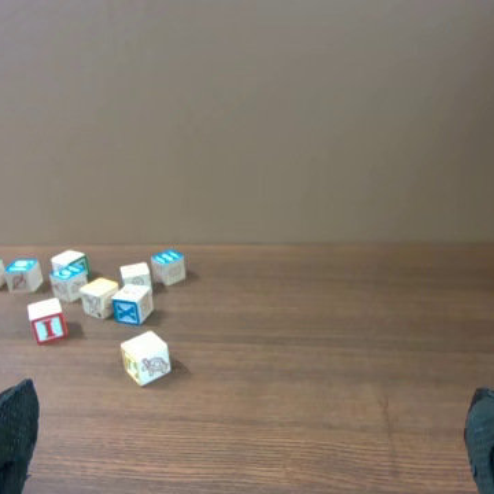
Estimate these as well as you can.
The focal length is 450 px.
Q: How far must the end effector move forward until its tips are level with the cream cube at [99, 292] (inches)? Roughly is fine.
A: 13 in.
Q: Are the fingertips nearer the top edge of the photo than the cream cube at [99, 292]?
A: No.
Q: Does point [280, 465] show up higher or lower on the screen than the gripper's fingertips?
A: Lower.
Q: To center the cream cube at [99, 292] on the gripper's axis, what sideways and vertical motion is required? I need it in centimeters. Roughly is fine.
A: Left 16 cm, down 17 cm.
